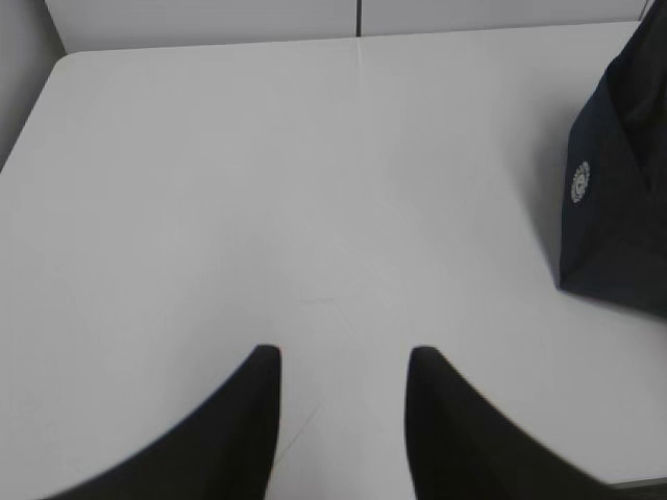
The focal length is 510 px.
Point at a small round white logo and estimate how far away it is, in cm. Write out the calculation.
Location: (581, 182)
Opposite edges: (574, 203), (586, 162)
Apparent size = √((586 − 574)² + (203 − 162)²) = 43 px
Actual size ≈ 3.4 cm
Depth = focal length × actual size ÷ apparent size = 510 × 3.4 ÷ 43 = 40.3 cm
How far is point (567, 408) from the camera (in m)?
0.352
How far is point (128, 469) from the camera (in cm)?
6.8
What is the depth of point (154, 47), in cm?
70.0
